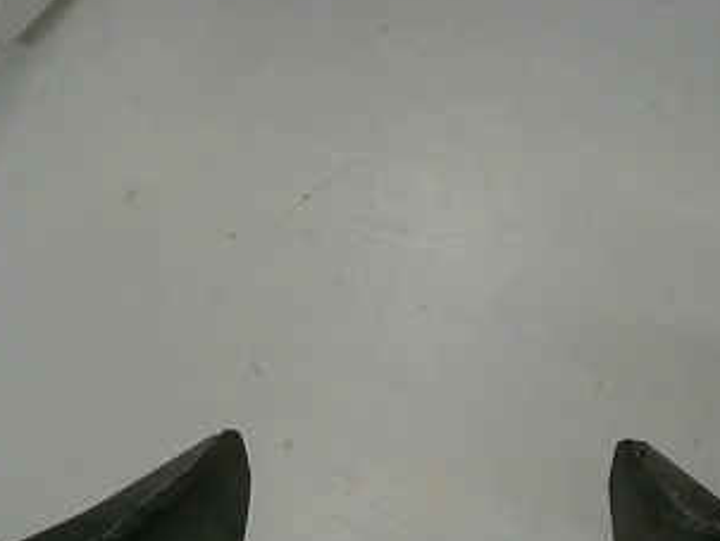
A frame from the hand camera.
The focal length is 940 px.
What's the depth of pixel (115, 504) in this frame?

In camera coordinates, pixel (115, 504) has a depth of 4.5 inches.

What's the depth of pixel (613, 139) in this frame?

In camera coordinates, pixel (613, 139) has a depth of 11.6 inches.

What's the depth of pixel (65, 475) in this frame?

In camera coordinates, pixel (65, 475) has a depth of 16.1 inches.

